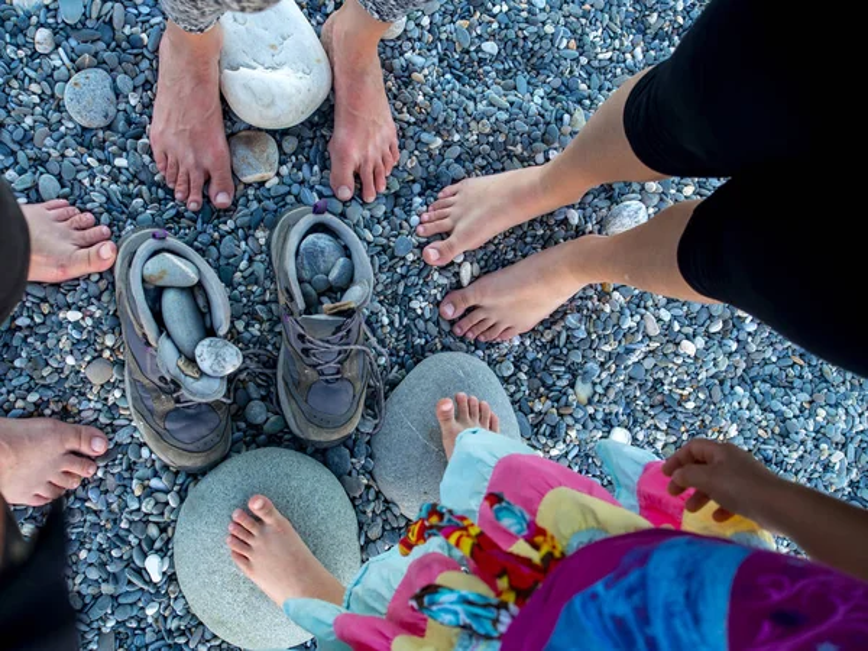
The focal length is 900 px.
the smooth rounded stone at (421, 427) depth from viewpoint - 114.1 cm.
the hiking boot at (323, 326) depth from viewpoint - 99.6 cm.
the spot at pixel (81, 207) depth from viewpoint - 108.4 cm.
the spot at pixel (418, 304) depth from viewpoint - 117.0 cm.
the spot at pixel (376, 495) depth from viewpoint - 114.7 cm.
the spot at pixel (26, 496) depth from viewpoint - 105.8 cm.
